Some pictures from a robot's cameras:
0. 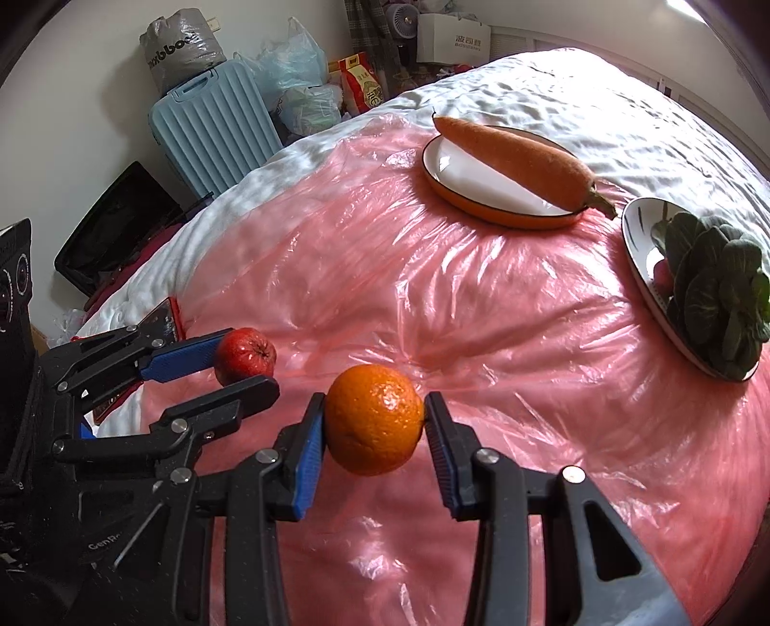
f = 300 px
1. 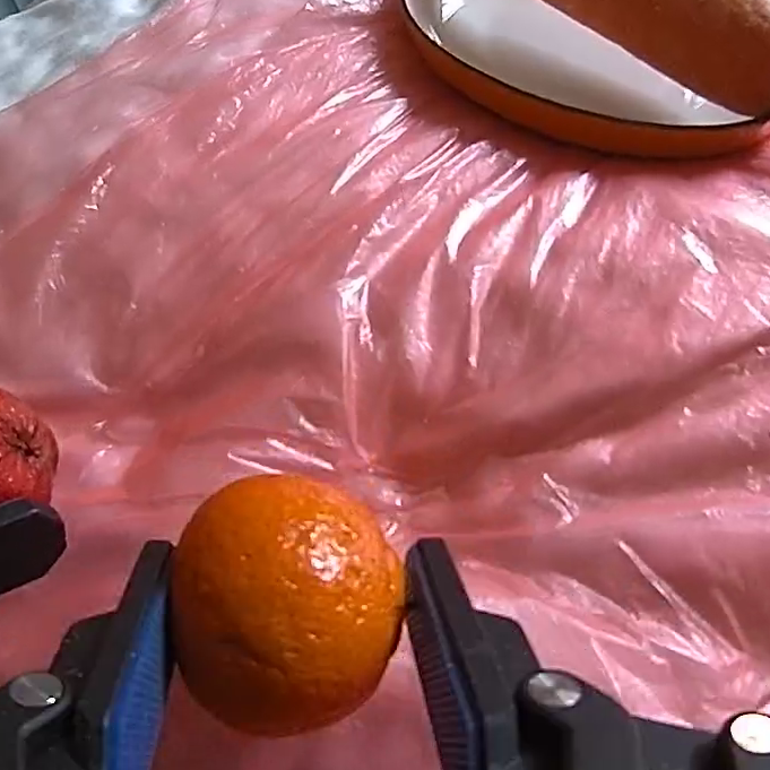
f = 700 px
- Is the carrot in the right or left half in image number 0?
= right
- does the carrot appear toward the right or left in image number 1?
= right
